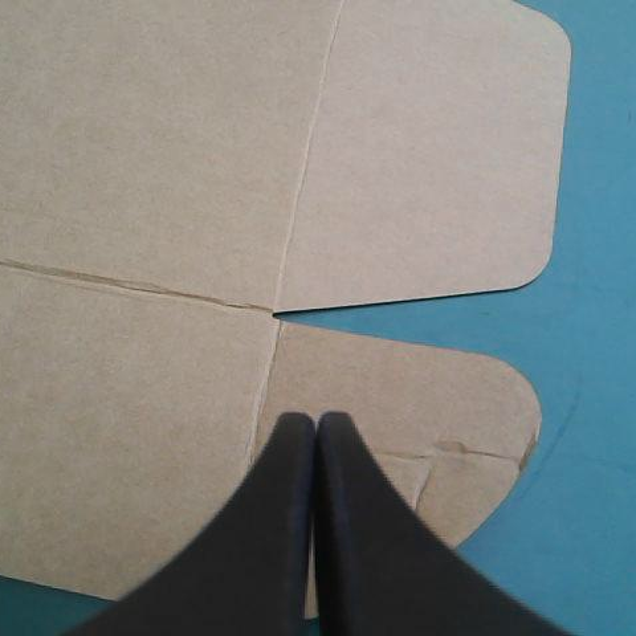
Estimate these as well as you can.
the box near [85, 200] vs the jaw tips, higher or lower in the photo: higher
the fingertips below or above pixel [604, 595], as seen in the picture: above
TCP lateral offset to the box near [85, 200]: 9 cm left
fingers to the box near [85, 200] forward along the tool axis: 15 cm
